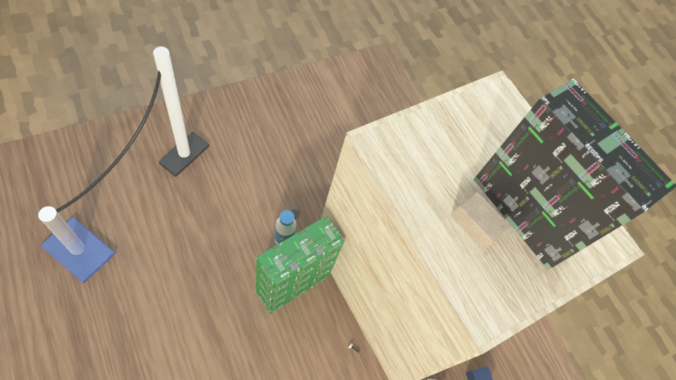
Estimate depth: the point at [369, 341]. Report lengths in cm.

Its depth is about 113.7 centimetres.

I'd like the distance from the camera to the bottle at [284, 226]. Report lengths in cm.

Looks like 111.4 centimetres.

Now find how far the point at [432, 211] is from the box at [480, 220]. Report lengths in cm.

roughly 7.0 centimetres

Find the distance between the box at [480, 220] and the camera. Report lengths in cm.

Maybe 73.5 centimetres.

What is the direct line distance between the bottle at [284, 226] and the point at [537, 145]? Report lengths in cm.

Just about 59.4 centimetres.

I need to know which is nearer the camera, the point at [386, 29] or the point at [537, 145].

The point at [537, 145] is nearer.

